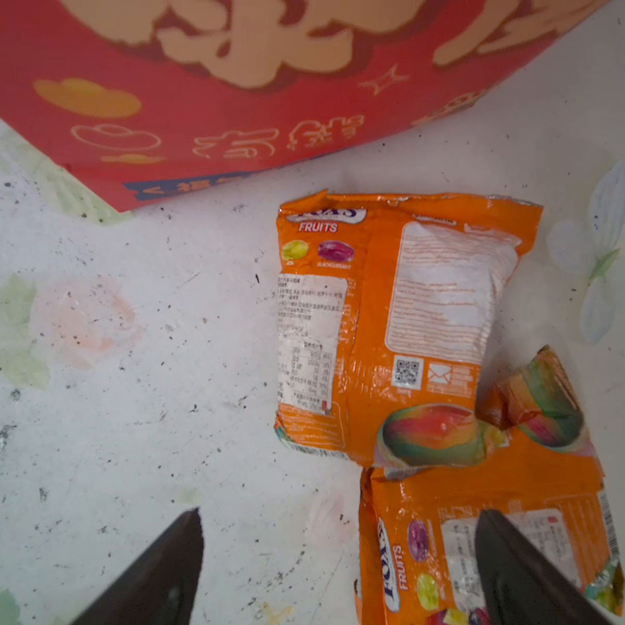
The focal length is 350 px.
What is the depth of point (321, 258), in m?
0.166
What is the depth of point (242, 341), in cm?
19.7
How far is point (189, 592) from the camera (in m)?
0.083
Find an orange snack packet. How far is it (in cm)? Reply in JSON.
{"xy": [396, 272], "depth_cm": 15.9}
